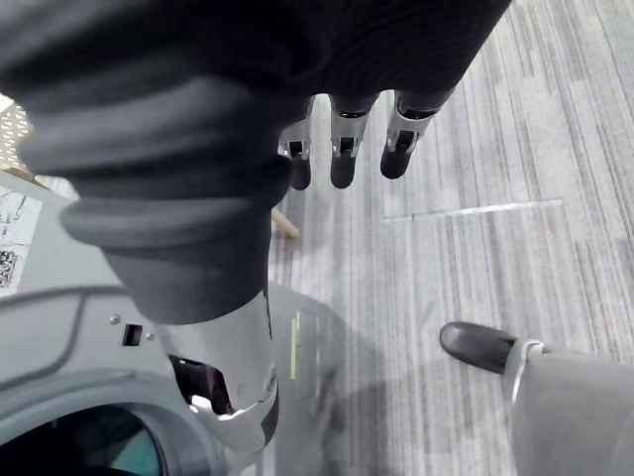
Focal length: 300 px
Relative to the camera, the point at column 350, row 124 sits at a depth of 132 mm.
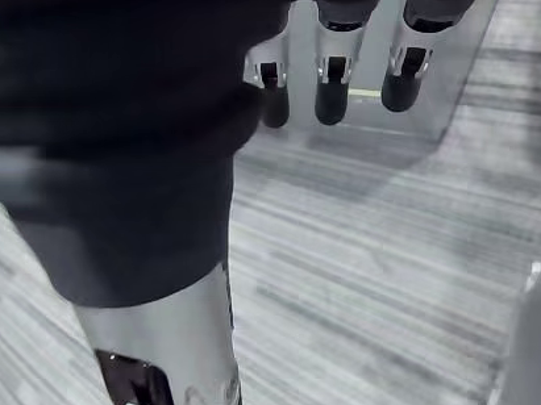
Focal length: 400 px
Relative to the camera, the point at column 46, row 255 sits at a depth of 63 mm.
